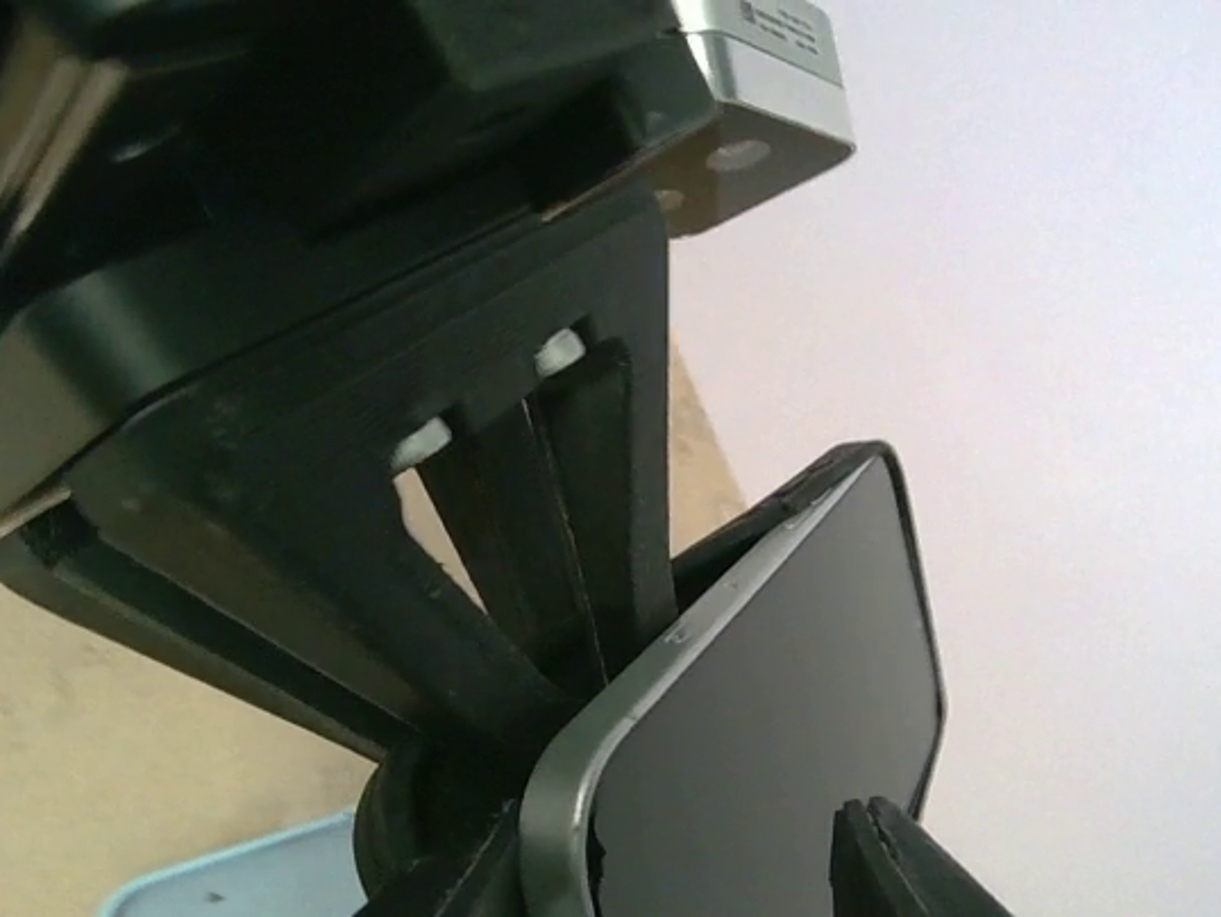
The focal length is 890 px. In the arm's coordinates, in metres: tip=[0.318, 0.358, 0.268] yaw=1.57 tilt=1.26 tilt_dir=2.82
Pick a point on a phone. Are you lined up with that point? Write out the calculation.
Phone: at (681, 804)
Spot straight below the gripper: (685, 849)
Gap right in the image ≈ -0.002 m
Gap up in the image ≈ 0.004 m
Image right, in the arm's axes = (cos(yaw), sin(yaw)) = (cos(1.57), sin(1.57)) = (0.001, 1.000)
Image up, in the arm's axes = (-sin(yaw), cos(yaw)) = (-1.000, 0.001)
Move = gap right × image right + gap up × image up = -0.002 × (0.001, 1.000) + 0.004 × (-1.000, 0.001) = (-0.004, -0.002) m
New position = tip + move = (0.318, 0.358) + (-0.004, -0.002) = (0.314, 0.356) m
Length of the move = √((-0.004)² + (-0.002)²) = 0.004 m
Lined up (within 0.02 m)? 0.004 < 0.02, so yes
